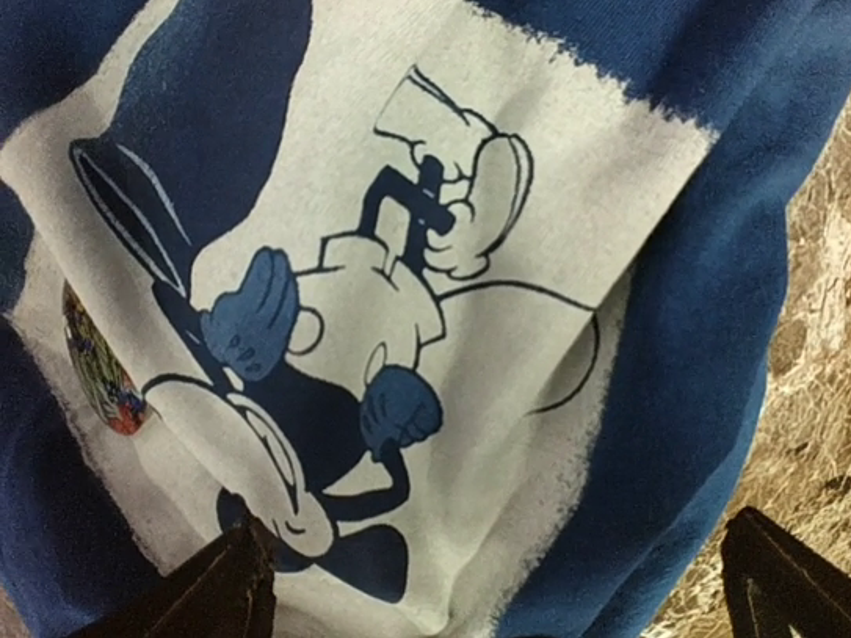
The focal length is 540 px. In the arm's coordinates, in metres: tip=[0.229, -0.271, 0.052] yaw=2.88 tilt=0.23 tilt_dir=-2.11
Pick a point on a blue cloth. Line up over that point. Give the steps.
Blue cloth: at (737, 5)
Spot straight below the gripper: (495, 503)
Offset right in the picture: about 0.046 m
Offset up in the picture: about 0.100 m
Picture right, in the arm's axes = (cos(yaw), sin(yaw)) = (cos(2.88), sin(2.88)) = (-0.966, 0.259)
Picture up, in the arm's axes = (-sin(yaw), cos(yaw)) = (-0.259, -0.966)
Move = offset right * picture right + offset up * picture up = 0.046 * (-0.966, 0.259) + 0.100 * (-0.259, -0.966) = (-0.070, -0.085) m
Goal = tip + move = (0.229, -0.271) + (-0.070, -0.085) = (0.159, -0.356) m
Distance to move = sqrt((-0.070)^2 + (-0.085)^2) = 0.110 m
Lined up already (within 0.02 m)? 0.110 >= 0.02, so no
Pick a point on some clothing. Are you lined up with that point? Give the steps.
Clothing: at (409, 181)
Spot straight below the gripper: (495, 503)
Offset right in the picture: about -0.015 m
Offset up in the picture: about 0.067 m
Picture right, in the arm's axes = (cos(yaw), sin(yaw)) = (cos(2.88), sin(2.88)) = (-0.966, 0.259)
Picture up, in the arm's axes = (-sin(yaw), cos(yaw)) = (-0.259, -0.966)
Move = offset right * picture right + offset up * picture up = -0.015 * (-0.966, 0.259) + 0.067 * (-0.259, -0.966) = (-0.003, -0.069) m
Goal = tip + move = (0.229, -0.271) + (-0.003, -0.069) = (0.226, -0.340) m
Distance to move = sqrt((-0.003)^2 + (-0.069)^2) = 0.069 m
Lined up (within 0.02 m)? 0.069 >= 0.02, so no
